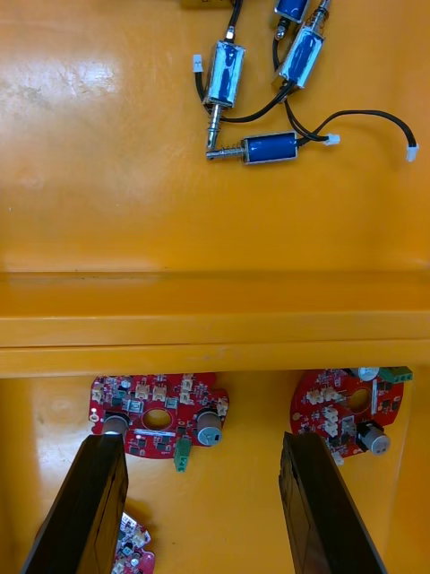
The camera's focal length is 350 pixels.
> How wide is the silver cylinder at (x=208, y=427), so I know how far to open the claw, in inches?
Just about 0.6 inches.
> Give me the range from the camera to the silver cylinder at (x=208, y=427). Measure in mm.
Estimated at 225 millimeters.
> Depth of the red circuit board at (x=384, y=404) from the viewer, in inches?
Around 10.0 inches.
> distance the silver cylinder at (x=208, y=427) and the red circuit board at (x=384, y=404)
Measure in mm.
About 133 millimeters.
